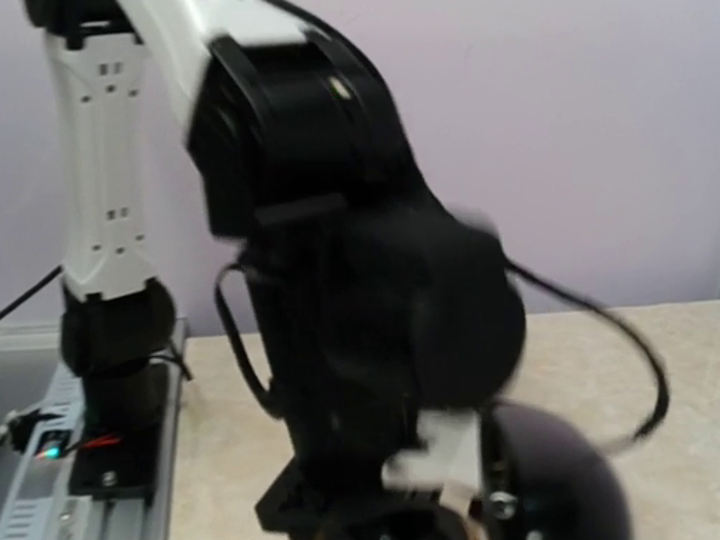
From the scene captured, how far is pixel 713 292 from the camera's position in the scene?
958 millimetres

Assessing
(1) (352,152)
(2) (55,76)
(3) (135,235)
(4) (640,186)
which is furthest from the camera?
(4) (640,186)

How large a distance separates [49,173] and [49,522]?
0.393 meters

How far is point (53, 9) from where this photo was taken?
0.426m

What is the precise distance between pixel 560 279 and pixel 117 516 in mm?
606

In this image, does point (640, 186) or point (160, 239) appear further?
point (640, 186)

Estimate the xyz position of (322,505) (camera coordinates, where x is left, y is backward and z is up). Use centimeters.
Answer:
(1.7, -31.7, -10.5)

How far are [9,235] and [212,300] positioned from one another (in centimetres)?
24.1

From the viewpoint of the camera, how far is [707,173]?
0.883m

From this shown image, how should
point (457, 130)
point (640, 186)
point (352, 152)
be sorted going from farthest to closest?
1. point (640, 186)
2. point (457, 130)
3. point (352, 152)

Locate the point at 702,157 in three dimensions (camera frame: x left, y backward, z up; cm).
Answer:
(-43.7, -87.2, 14.5)

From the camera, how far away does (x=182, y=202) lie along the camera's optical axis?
30.94 inches

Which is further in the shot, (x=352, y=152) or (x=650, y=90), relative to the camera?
(x=650, y=90)

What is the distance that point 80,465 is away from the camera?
1.826ft

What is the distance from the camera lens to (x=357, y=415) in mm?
315

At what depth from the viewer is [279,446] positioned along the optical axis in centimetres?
60.6

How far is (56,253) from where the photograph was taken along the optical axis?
0.786 m

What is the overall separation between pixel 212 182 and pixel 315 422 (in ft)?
0.371

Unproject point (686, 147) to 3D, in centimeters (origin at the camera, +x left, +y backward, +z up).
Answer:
(-41.0, -86.2, 15.5)

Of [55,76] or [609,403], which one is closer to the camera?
[55,76]

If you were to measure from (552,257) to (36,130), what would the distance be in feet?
2.020

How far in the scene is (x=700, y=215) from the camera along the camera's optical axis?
905mm

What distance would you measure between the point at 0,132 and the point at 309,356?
578 millimetres
